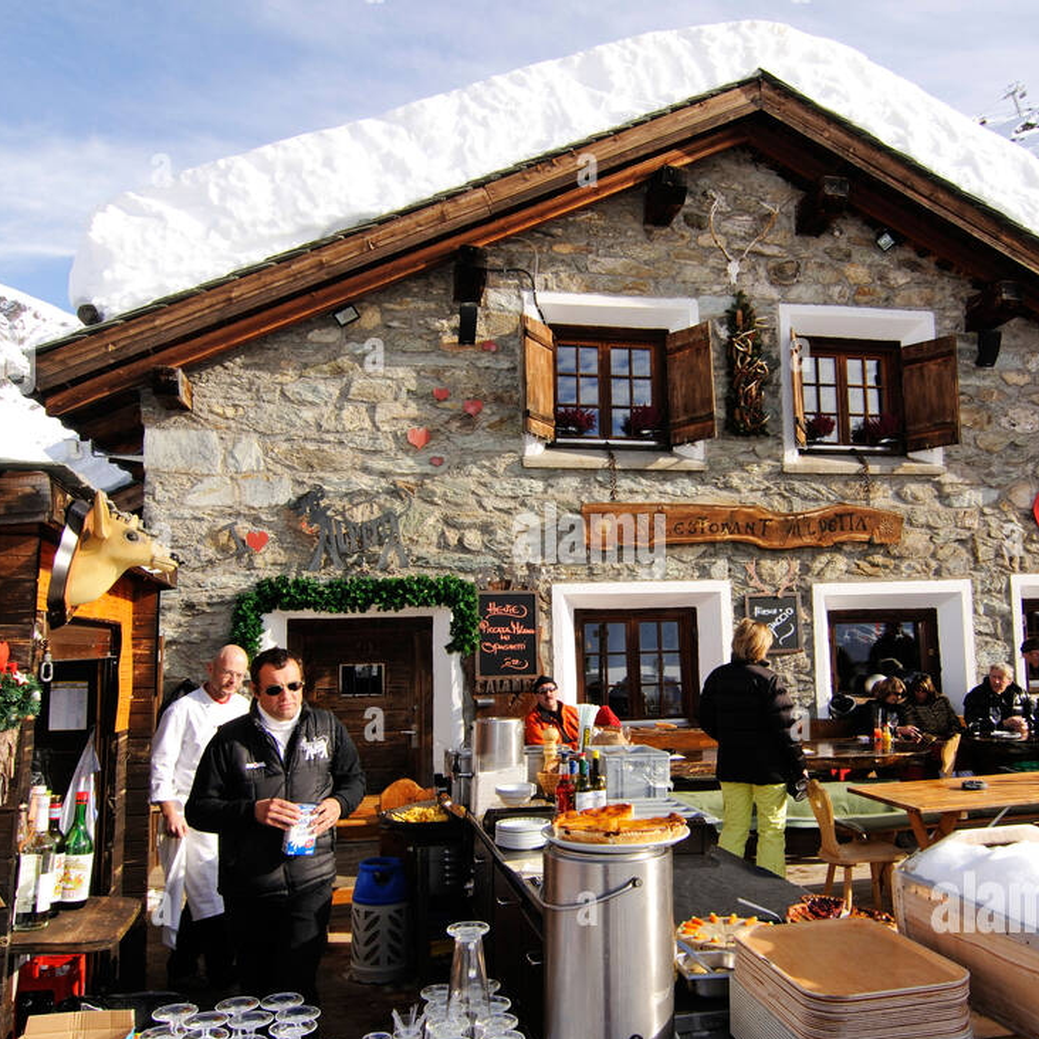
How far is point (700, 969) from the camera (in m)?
2.580
